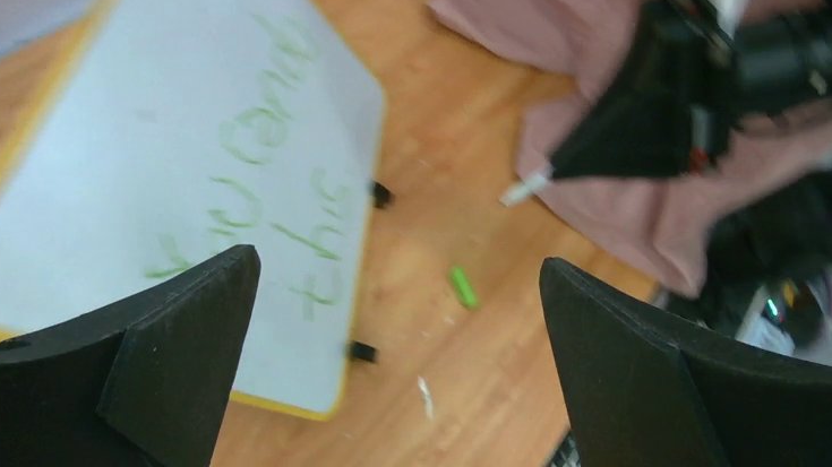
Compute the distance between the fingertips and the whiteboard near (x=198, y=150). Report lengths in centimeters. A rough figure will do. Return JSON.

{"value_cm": 22}

